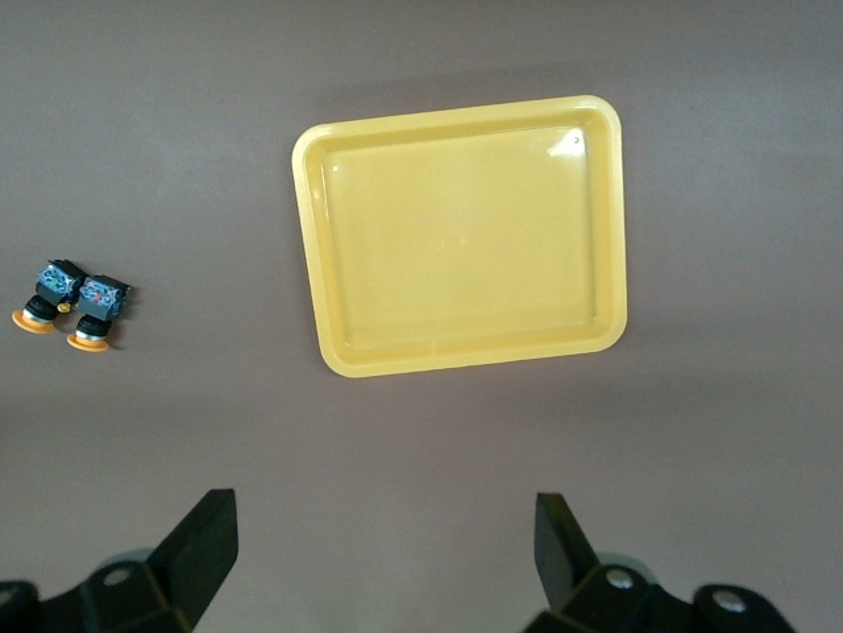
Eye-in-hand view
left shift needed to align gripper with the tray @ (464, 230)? No
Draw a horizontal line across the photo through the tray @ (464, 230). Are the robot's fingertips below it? Yes
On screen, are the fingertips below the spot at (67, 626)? No
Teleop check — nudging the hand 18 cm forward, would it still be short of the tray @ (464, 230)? Yes
